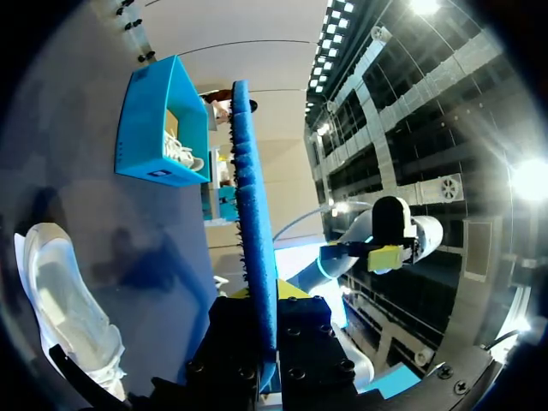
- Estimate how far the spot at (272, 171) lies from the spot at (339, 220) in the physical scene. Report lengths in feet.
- 14.5 ft
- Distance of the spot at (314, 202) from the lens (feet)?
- 8.1 ft
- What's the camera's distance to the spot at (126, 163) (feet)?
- 0.9 ft
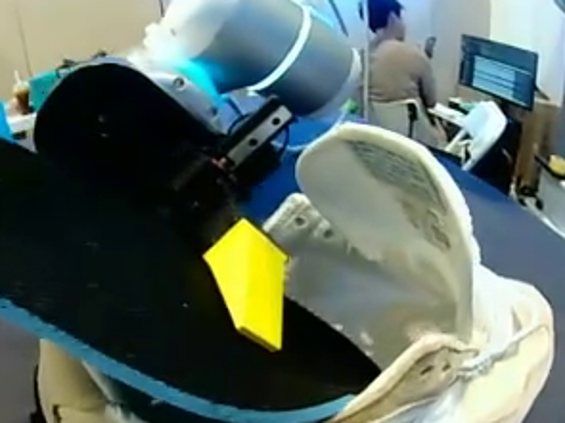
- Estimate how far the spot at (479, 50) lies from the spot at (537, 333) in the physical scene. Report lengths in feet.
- 8.8 ft
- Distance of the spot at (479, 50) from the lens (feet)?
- 7.5 ft
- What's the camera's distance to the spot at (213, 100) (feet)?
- 0.9 ft
